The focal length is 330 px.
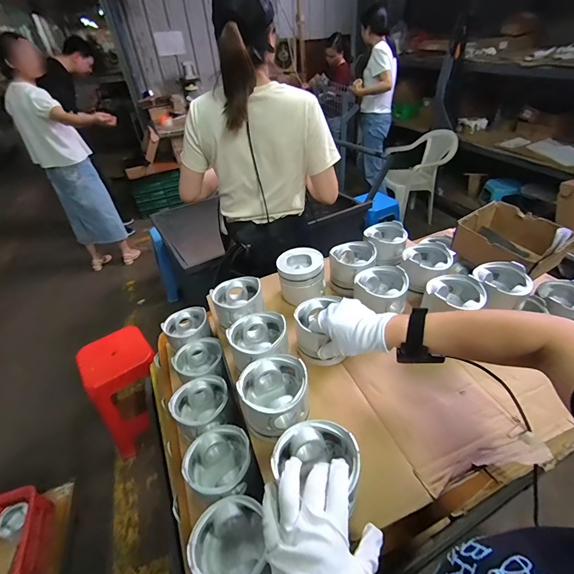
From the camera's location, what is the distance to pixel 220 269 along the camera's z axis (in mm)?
1103

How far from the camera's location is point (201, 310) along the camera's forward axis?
2.651 ft

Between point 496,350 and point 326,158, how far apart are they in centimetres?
77.6

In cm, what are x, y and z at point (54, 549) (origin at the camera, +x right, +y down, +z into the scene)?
(-82.4, 93.0, 115.5)

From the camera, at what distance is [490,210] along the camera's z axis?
83.1 centimetres

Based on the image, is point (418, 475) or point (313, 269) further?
point (313, 269)

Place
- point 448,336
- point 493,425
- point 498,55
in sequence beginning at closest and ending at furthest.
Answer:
point 448,336 < point 493,425 < point 498,55

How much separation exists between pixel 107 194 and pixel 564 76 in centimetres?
304.3

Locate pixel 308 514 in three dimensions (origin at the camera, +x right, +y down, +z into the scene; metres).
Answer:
(0.022, 0.233, 0.335)

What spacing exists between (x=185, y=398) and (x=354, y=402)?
1.066ft

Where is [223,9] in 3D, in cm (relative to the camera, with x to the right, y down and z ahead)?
(-15.7, -69.2, 81.5)

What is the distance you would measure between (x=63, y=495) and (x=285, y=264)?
135.2 centimetres

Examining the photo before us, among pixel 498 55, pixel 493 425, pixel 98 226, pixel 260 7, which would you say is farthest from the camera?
pixel 98 226

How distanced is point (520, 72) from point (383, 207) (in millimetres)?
1145

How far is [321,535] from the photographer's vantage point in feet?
1.05

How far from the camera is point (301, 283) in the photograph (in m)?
0.71

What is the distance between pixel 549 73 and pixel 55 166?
125.17 inches

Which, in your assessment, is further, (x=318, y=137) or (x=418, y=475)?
(x=318, y=137)

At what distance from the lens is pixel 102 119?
1857mm

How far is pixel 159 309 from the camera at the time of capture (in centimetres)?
234.3

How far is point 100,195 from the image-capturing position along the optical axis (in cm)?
240.8

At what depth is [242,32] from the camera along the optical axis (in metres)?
0.82

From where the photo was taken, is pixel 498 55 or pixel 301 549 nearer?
pixel 301 549
